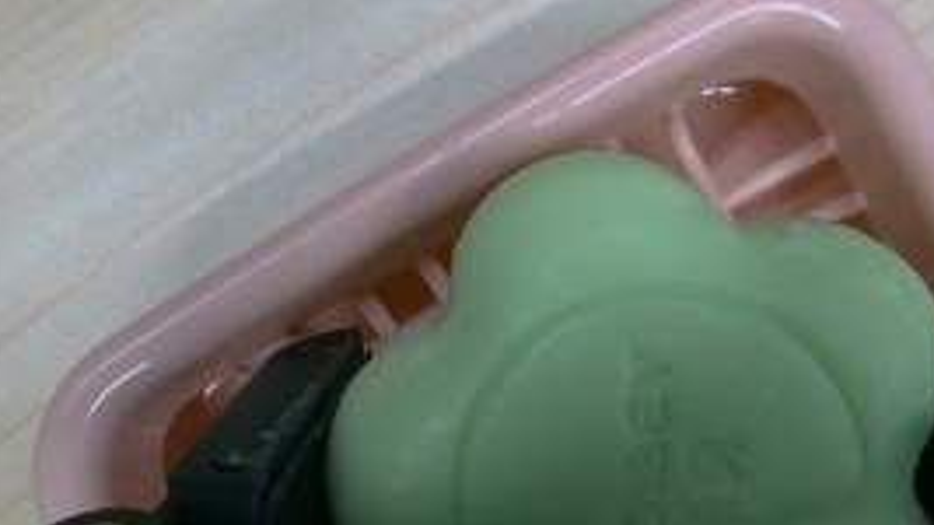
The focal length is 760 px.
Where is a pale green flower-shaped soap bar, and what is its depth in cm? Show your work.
Pixel: (624, 446)
Endpoints: (330, 453), (918, 453)
Size in pixels = 918 - 330 = 588 px
Actual size ≈ 5.8 cm
Depth = focal length · actual size / size in pixels = 760 · 5.8 / 588 = 7.5 cm
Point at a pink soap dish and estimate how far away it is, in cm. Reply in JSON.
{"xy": [774, 75], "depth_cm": 9.9}
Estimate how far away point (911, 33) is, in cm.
12.1
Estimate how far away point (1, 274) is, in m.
0.119
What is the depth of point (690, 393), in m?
0.069
